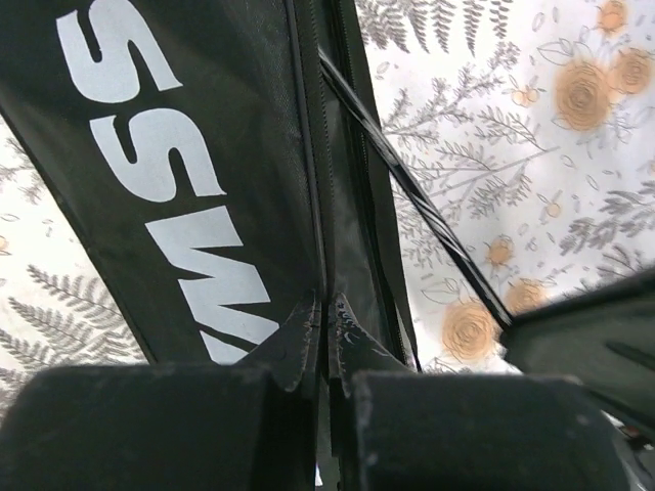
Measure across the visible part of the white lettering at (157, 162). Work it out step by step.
Actual size: about 4.4 cm
Opposite edges: (149, 111), (164, 201)
Size in pixels = sqrt((164 - 149)^2 + (201 - 111)^2) = 91 px
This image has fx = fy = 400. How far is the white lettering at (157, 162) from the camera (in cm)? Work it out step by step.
Depth = focal length * actual size / size in pixels = 400 * 4.4 / 91 = 19.3 cm
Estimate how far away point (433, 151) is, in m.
0.246
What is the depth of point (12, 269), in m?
0.208
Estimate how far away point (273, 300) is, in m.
0.200
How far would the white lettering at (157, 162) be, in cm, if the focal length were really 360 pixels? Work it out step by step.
Depth = focal length * actual size / size in pixels = 360 * 4.4 / 91 = 17.4 cm
